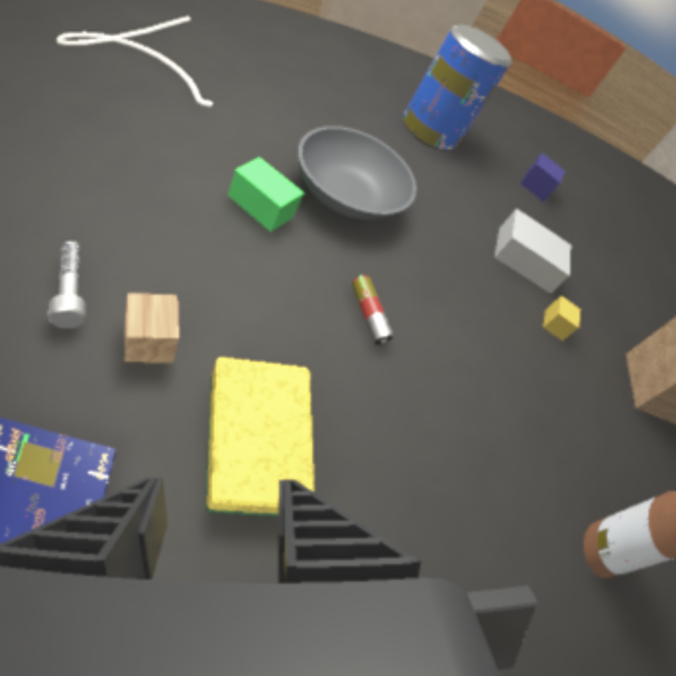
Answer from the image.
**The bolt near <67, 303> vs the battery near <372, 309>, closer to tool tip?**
Of the bolt near <67, 303> and the battery near <372, 309>, the one with less distance to the fingertips is the bolt.

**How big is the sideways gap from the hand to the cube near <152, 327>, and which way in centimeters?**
Measured left/right from the fingertips, the cube near <152, 327> sits 5.5 cm to the left.

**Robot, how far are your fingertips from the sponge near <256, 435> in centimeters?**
The gap between the jaw tips and the sponge near <256, 435> is about 15.6 cm.

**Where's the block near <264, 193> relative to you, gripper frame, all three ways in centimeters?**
Relative to the jaws and in their own frame, the block near <264, 193> is 0.6 cm to the right, 7.1 cm up and 28.1 cm forward.

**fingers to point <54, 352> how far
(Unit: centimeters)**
The Euclidean distance from the gripper fingertips to point <54, 352> is 21.2 cm.

